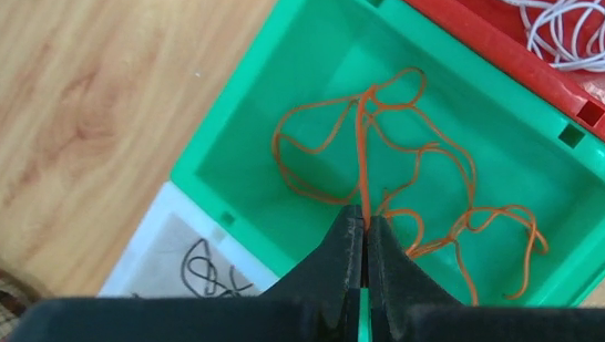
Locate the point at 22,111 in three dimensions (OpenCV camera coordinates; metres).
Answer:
(-0.196, -0.043, 0.366)

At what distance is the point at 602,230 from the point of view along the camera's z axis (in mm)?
182

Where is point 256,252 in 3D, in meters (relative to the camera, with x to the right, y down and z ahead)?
(-0.019, 0.035, 0.209)

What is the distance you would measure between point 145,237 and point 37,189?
0.178 metres

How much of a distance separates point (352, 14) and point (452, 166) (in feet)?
0.307

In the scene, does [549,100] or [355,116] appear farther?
[355,116]

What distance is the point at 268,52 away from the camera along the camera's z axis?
20.0cm

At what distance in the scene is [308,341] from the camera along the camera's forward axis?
37mm

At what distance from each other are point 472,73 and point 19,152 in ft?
1.093

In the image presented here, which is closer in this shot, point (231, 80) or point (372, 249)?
point (372, 249)

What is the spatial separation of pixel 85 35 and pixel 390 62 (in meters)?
0.211

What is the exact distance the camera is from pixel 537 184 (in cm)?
23.0

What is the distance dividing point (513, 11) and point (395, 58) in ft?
0.214

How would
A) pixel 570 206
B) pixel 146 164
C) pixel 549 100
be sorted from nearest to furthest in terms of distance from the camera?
1. pixel 549 100
2. pixel 570 206
3. pixel 146 164

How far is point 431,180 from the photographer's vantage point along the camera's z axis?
25.2cm

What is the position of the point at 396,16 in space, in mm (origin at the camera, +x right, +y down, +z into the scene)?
(36, -59, 177)

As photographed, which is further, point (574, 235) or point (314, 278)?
point (574, 235)

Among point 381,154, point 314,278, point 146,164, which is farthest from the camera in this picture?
point 146,164

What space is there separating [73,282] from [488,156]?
0.297 metres

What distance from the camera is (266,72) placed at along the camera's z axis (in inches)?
8.16

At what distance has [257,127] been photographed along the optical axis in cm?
23.3

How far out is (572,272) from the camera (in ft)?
0.621

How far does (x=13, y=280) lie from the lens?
15.10 inches
